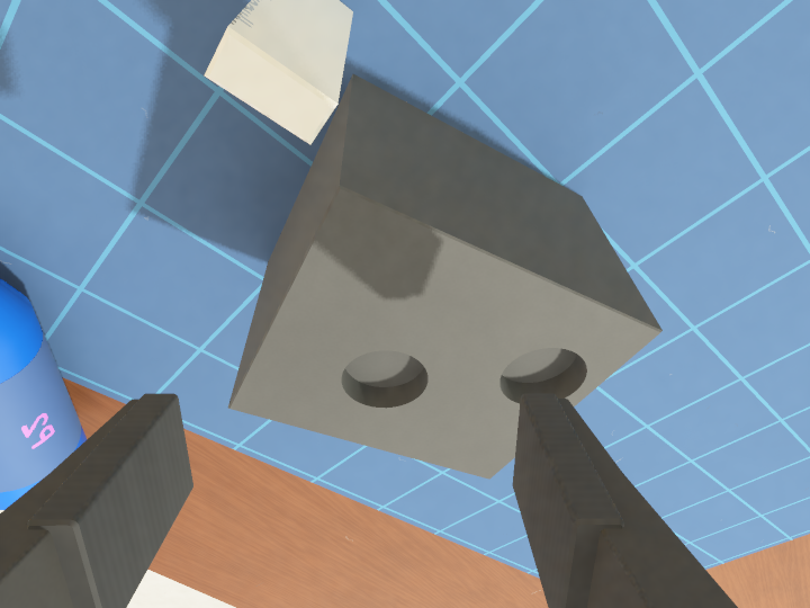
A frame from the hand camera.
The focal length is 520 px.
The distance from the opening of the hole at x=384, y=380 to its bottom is 0.8 centimeters.
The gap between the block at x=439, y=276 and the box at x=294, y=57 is 1.1 centimeters.
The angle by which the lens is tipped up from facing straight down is 41 degrees.
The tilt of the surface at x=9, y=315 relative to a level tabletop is 89 degrees.
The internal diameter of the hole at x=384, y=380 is 2.5 centimeters.
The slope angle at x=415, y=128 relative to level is 90 degrees.
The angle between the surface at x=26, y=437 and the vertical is 39 degrees.
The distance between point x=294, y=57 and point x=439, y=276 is 5.6 centimeters.
